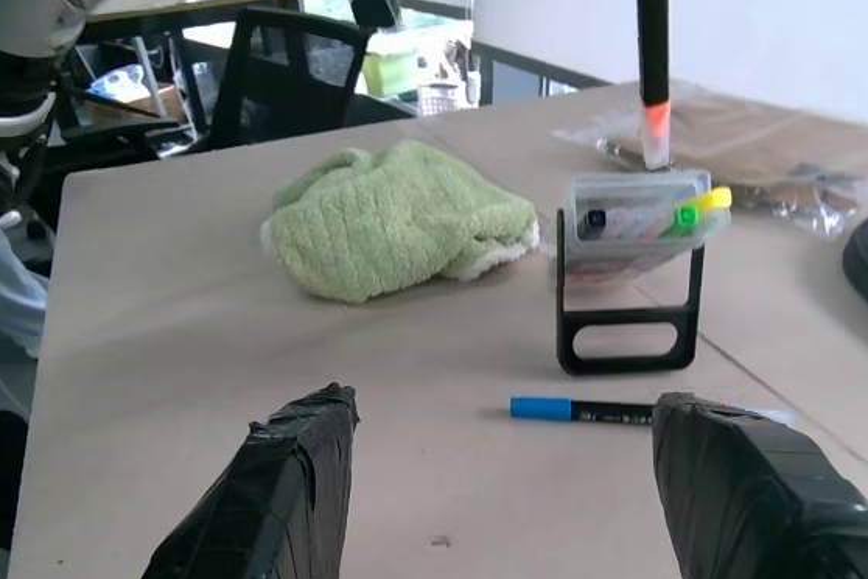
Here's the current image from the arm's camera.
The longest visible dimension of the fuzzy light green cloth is 183 millimetres.
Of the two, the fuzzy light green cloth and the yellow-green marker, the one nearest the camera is the yellow-green marker.
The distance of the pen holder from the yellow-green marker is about 30 millimetres.
